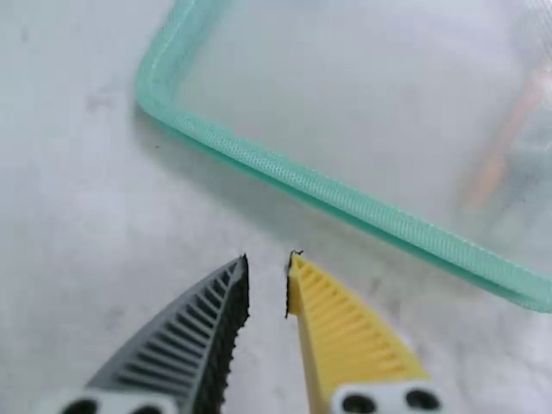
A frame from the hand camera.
Estimate how far the pouch at pixel column 345, row 197 lies from pixel column 338, row 97 in the physical scene.
A) 59 millimeters B) 99 millimeters
A
For this image, determine the depth of the pouch at pixel column 345, row 197.
A) 123 millimeters B) 179 millimeters C) 261 millimeters D) 381 millimeters
B
Quick one: how much further out is pixel column 178, row 106 than pixel column 530, row 372?
A) 113 millimeters B) 53 millimeters C) 520 millimeters D) 242 millimeters
B
